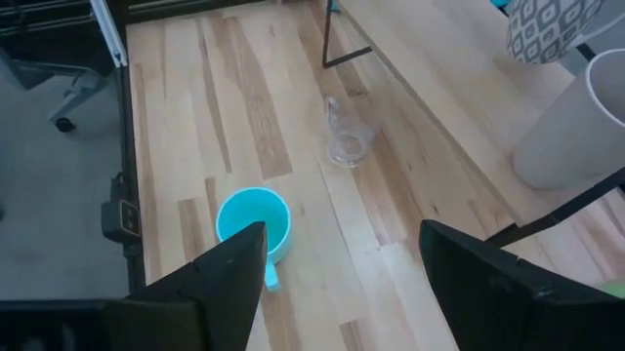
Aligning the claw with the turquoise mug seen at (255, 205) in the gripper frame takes 8 centimeters left and 12 centimeters down.
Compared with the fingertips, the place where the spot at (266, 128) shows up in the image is higher.
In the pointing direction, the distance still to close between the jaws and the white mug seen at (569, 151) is 16 centimeters.
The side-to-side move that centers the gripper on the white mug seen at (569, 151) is 20 centimeters right.
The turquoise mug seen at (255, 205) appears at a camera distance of 40 centimeters.
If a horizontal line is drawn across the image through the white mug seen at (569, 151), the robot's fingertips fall below it.
